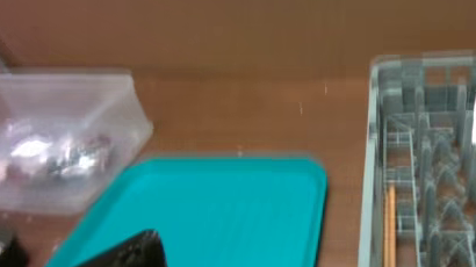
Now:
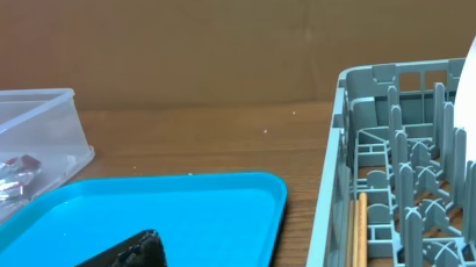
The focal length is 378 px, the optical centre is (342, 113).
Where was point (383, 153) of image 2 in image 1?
[409, 143]
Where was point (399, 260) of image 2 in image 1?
[421, 249]
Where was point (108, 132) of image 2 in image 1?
[159, 104]
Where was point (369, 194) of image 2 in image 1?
[397, 186]
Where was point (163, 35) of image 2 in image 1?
[202, 14]
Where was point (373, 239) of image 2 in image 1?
[400, 229]
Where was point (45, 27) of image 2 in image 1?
[92, 4]
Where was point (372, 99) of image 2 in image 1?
[399, 91]
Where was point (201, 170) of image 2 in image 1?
[249, 149]
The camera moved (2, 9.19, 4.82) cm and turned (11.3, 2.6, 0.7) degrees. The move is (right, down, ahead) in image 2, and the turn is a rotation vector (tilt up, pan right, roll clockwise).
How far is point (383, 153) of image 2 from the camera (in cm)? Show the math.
Same point in image 1: (409, 143)
Lens distortion: small
With the camera's turn undone = (409, 143) rotated by (-11.3, -2.6, -0.7) degrees = (394, 219)
Shift in y = 219 - 153 = 66 px
Pixels from centre = 219 - 113 = 106 px
Depth = (focal length * move down - pixels from centre * move ahead) / shift = (378 * 9.19 - 106 * 4.82) / 66 = (3473.82 - 510.92) / 66 = 2962.9 / 66 = 44.9 cm
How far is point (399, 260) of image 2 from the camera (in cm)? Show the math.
Same point in image 1: (421, 249)
Lens distortion: small
With the camera's turn undone = (421, 249) rotated by (-11.3, -2.6, -0.7) degrees = (412, 338)
Shift in y = 338 - 260 = 78 px
Pixels from centre = 338 - 113 = 225 px
Depth = (focal length * move down - pixels from centre * move ahead) / shift = (378 * 9.19 - 225 * 4.82) / 78 = (3473.82 - 1084.5) / 78 = 2389.32 / 78 = 30.6 cm
